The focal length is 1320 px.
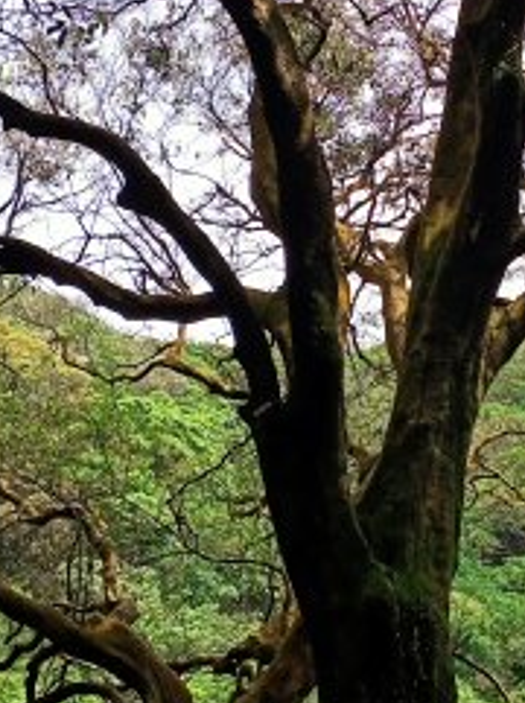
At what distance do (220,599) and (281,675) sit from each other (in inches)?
404

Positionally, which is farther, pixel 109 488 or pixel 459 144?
pixel 109 488

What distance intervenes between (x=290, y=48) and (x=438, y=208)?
0.84 meters

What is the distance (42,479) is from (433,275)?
5.54 m

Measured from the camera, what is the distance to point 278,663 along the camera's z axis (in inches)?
225

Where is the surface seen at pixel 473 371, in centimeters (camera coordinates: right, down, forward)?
(66, 6, 408)

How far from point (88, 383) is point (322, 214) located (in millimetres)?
7925

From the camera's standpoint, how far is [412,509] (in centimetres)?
379

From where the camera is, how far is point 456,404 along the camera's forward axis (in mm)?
3995

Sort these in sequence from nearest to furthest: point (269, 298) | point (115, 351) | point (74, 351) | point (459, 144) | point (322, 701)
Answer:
point (322, 701), point (459, 144), point (269, 298), point (74, 351), point (115, 351)

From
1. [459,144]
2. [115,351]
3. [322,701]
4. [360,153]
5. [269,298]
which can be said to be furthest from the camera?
[115,351]

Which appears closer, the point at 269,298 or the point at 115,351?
the point at 269,298

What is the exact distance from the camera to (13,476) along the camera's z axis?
26.3 feet

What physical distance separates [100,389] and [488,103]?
730cm

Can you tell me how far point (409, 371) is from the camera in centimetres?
403

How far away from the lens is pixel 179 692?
5.90 metres

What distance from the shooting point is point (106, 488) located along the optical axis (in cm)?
1040

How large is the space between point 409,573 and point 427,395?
59 centimetres

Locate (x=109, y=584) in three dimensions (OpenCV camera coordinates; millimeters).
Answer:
(-785, 1208, 7011)

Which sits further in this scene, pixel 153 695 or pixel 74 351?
pixel 74 351

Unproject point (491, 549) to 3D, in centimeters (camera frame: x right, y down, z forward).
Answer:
(254, 220, 1455)

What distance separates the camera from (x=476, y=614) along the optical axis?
12.3m

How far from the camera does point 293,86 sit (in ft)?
13.3
